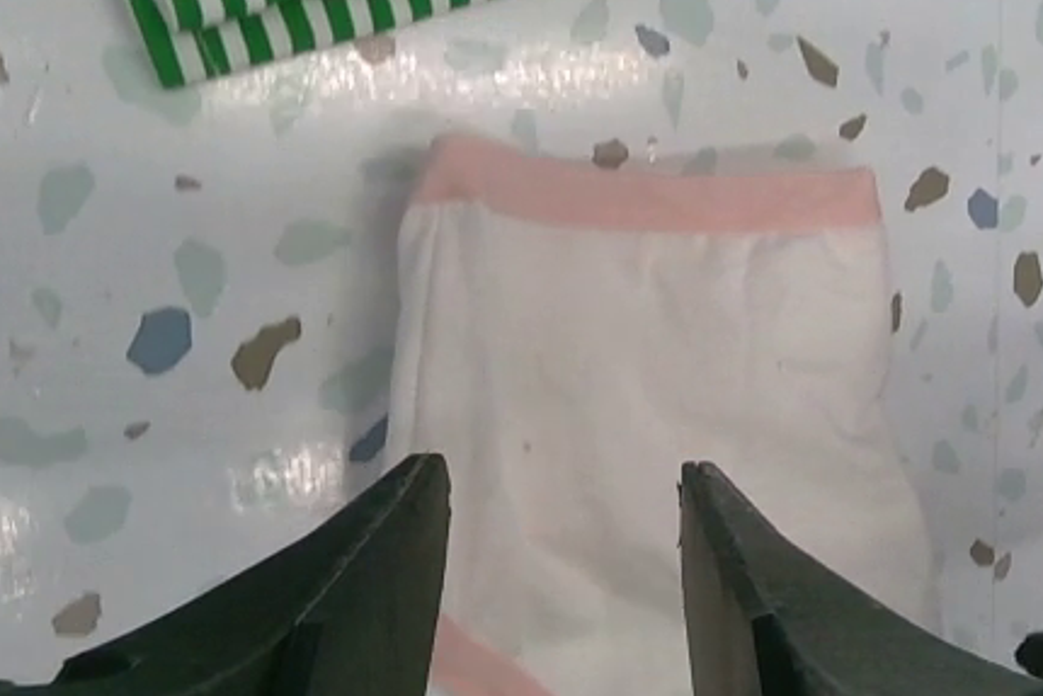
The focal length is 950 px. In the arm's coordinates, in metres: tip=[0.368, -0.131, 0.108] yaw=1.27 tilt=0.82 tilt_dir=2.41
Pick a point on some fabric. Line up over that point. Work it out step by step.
Fabric: pixel (612, 326)
Going straight down, the gripper lands at: (426, 382)
Offset right in the image ≈ 0.052 m
Offset up in the image ≈ 0.011 m
Image right, in the arm's axes = (cos(yaw), sin(yaw)) = (cos(1.27), sin(1.27)) = (0.296, 0.955)
Image up, in the arm's axes = (-sin(yaw), cos(yaw)) = (-0.955, 0.296)
Move = offset right × image right + offset up × image up = 0.052 × (0.296, 0.955) + 0.011 × (-0.955, 0.296) = (0.005, 0.053) m
Goal = tip + move = (0.368, -0.131) + (0.005, 0.053) = (0.373, -0.078) m
Distance to move = √(0.005² + 0.053²) = 0.053 m
Already lined up (within 0.02 m)? 0.053 ≥ 0.02, so no
